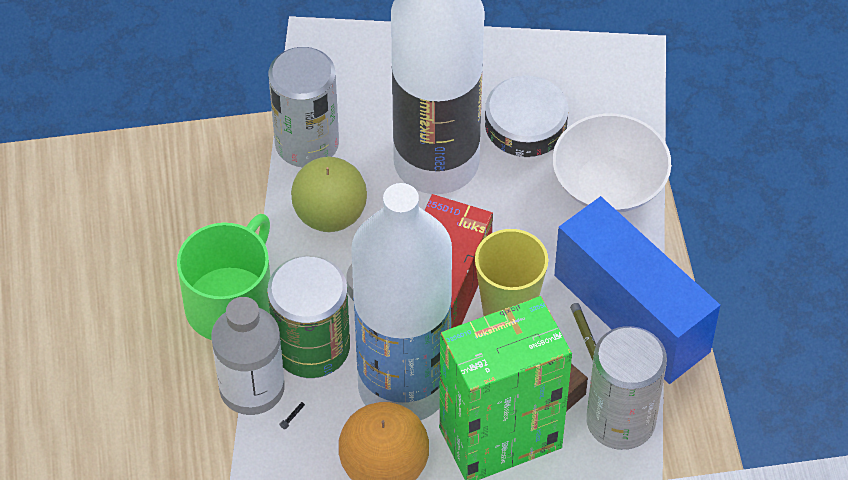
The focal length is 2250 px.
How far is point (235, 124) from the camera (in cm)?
233.2
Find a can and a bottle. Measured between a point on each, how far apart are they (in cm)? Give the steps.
Can: at (304, 105), depth ≈ 220.9 cm
Bottle: at (248, 358), depth ≈ 205.9 cm
Difference across the image ≈ 24.4 cm
Depth difference = 220.9 - 205.9 = 15.0 cm
Distance = √(difference across the image² + depth difference²) = √(24.4² + 15.0²) = 28.6 cm
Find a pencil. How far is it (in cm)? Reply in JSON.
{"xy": [584, 328], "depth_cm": 218.3}
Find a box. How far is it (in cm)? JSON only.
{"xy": [503, 389], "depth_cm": 197.6}
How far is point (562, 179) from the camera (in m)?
2.261
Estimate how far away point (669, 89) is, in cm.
347.9
